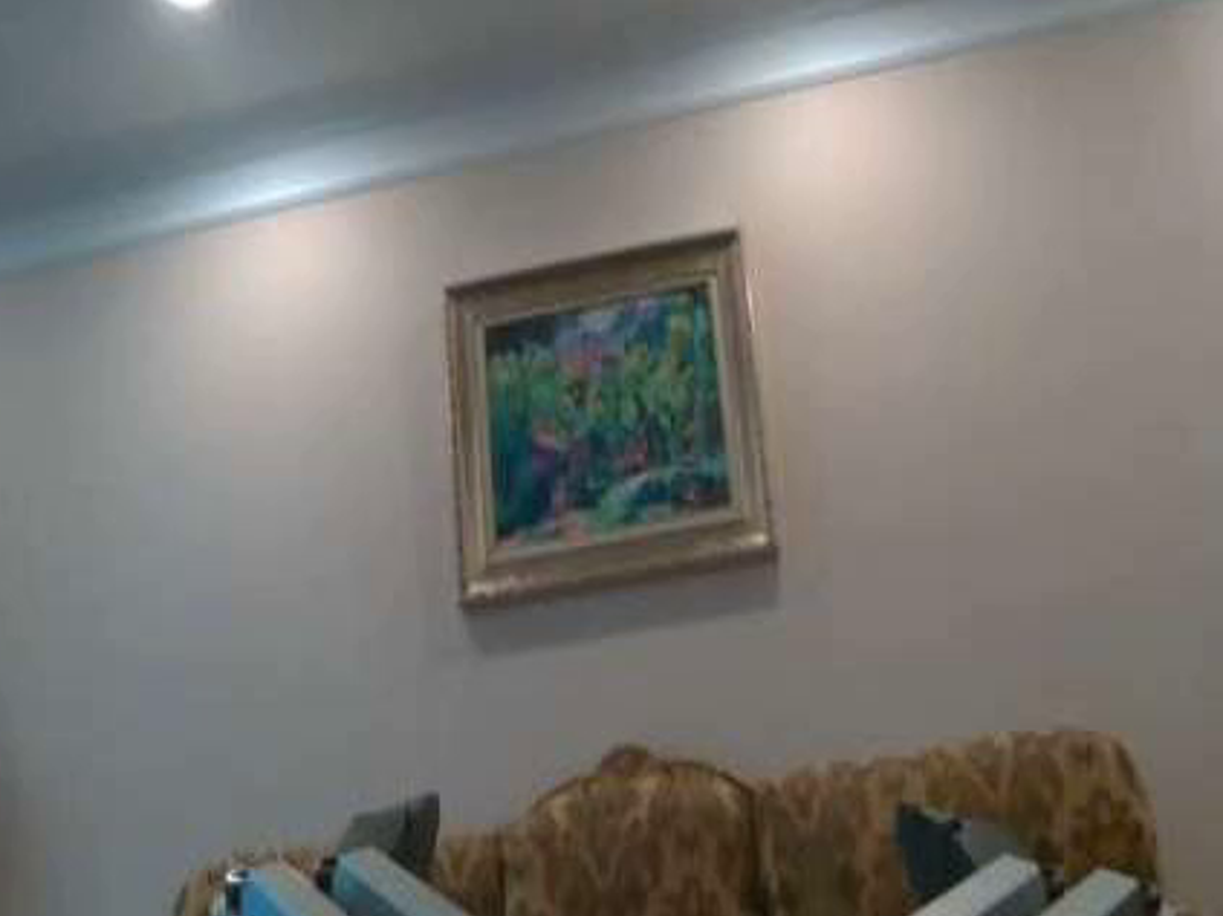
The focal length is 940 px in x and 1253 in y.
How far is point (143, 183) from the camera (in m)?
2.693
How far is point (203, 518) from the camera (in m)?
2.480
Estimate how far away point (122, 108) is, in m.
2.563
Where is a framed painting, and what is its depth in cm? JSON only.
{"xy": [614, 417], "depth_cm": 238.4}
